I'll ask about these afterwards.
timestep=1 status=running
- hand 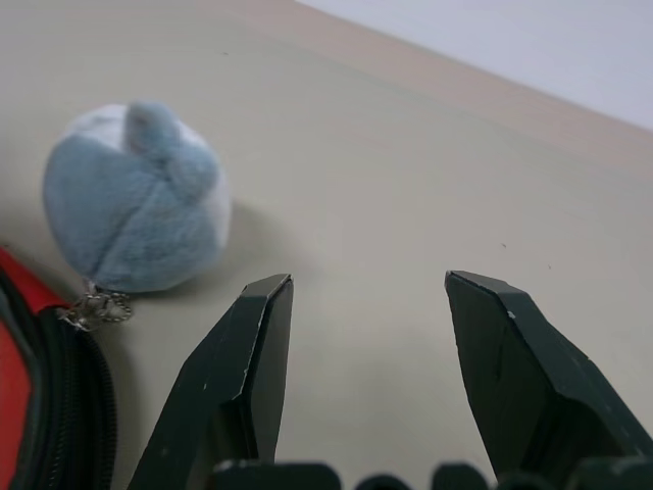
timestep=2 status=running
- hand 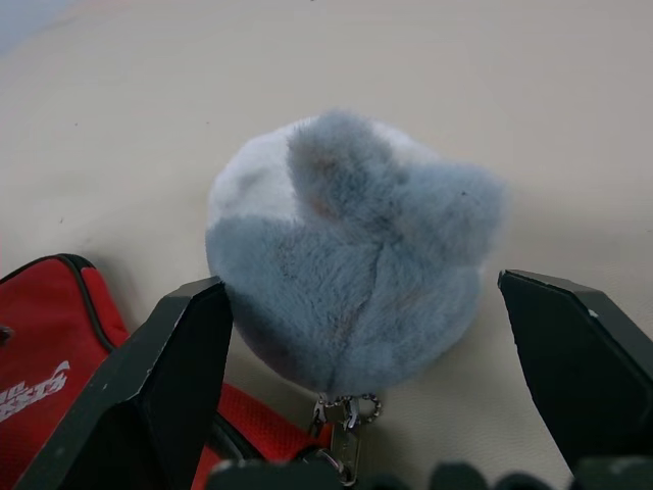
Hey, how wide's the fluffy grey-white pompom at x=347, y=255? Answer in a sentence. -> A gripper closing on the fluffy grey-white pompom at x=347, y=255 needs an opening of about 7 centimetres.
